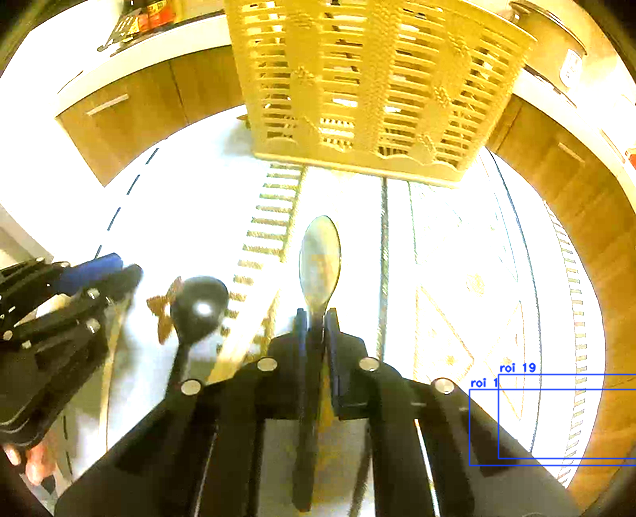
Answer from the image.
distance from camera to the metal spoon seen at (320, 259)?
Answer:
14.0 cm
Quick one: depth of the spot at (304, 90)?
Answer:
12.8 cm
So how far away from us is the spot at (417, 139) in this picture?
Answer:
14.4 cm
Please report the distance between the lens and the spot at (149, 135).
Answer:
37.2 cm
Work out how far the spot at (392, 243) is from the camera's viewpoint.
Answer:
15.2 cm
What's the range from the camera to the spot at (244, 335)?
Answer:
12.4 cm
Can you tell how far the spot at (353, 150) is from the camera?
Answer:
16.4 cm
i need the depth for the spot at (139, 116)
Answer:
32.7 cm
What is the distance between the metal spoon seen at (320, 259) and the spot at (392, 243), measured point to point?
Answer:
4.9 cm
